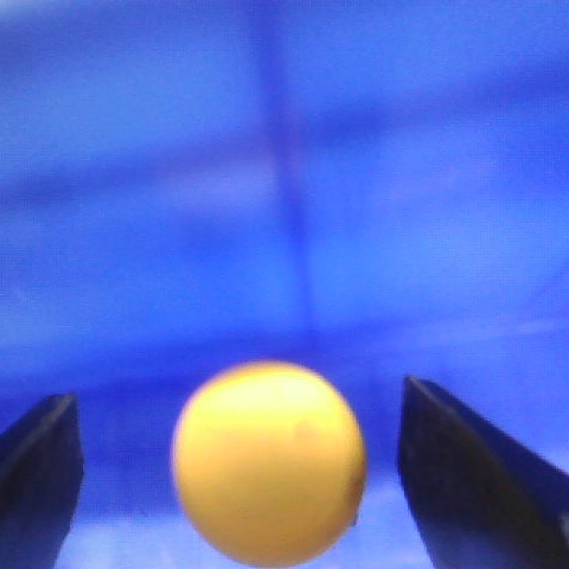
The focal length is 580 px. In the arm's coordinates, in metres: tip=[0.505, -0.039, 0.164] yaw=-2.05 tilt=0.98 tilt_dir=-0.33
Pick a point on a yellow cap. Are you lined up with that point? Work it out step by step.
Yellow cap: at (269, 465)
Where the gripper would land if lowered vertically: (239, 430)
Error right in the picture ≈ 0.006 m
Error up in the picture ≈ -0.008 m
Picture right, in the arm's axes = (cos(yaw), sin(yaw)) = (cos(-2.05), sin(-2.05)) = (-0.461, -0.887)
Picture up, in the arm's axes = (-sin(yaw), cos(yaw)) = (0.887, -0.461)
Move = error right × picture right + error up × picture up = 0.006 × (-0.461, -0.887) + (-0.008) × (0.887, -0.461) = (-0.010, -0.002) m
New position = tip + move = (0.505, -0.039) + (-0.010, -0.002) = (0.495, -0.041) m
Length of the move = √((-0.010)² + (-0.002)²) = 0.010 m
Lined up (within 0.02 m)? 0.010 < 0.02, so yes
